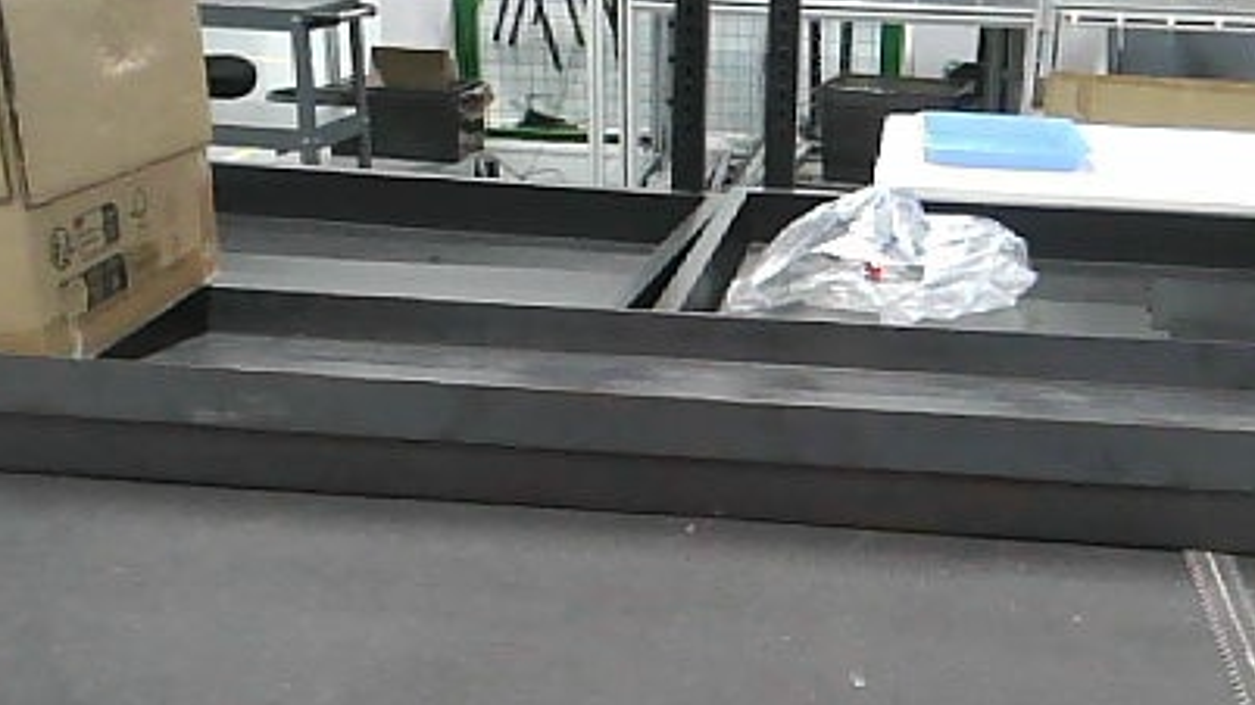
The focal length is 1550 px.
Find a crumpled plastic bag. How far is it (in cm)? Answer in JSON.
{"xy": [894, 263], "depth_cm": 160.1}
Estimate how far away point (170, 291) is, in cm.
111.7
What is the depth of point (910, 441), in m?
0.895
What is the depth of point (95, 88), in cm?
99.5
